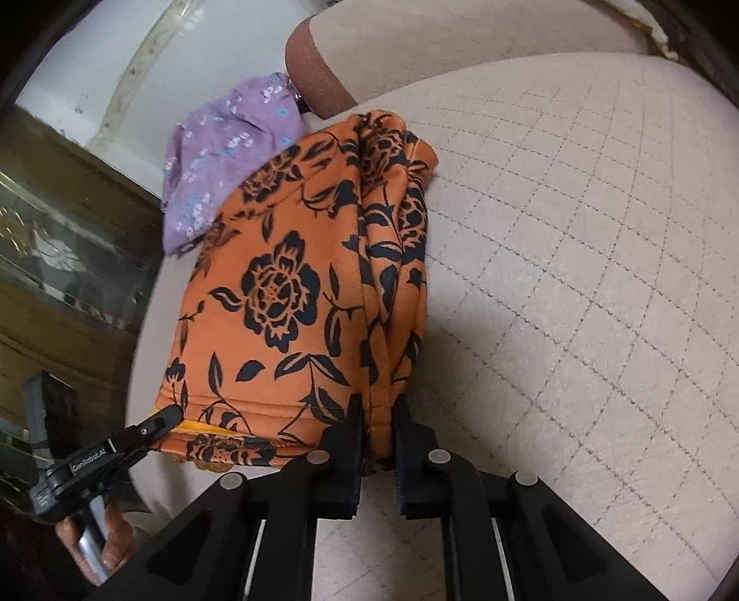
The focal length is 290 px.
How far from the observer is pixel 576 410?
10.6 cm

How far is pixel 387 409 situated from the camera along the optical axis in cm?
10.5

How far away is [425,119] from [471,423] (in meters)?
0.297

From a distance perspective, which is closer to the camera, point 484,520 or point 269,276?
point 484,520

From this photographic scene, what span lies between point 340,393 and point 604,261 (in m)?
0.161

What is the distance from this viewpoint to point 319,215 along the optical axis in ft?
0.500

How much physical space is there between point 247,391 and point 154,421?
103mm

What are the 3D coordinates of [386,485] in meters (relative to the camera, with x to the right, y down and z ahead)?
(0.009, 0.092, 0.141)

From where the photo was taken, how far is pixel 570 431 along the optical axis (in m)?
0.104

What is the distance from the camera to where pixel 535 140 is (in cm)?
16.7

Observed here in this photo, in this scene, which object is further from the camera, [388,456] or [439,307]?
[439,307]

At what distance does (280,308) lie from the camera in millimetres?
154

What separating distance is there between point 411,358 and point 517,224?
0.357ft

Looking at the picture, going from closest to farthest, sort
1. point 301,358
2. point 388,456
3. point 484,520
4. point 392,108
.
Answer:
point 484,520, point 388,456, point 301,358, point 392,108

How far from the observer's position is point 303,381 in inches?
5.36

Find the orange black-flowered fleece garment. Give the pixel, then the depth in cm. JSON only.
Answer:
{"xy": [276, 301], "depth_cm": 15.7}

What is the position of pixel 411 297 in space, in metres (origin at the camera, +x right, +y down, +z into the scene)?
(0.019, -0.012, 0.134)

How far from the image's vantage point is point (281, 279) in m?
0.158

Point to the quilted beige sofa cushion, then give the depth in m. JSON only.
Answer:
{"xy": [577, 230], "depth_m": 0.132}
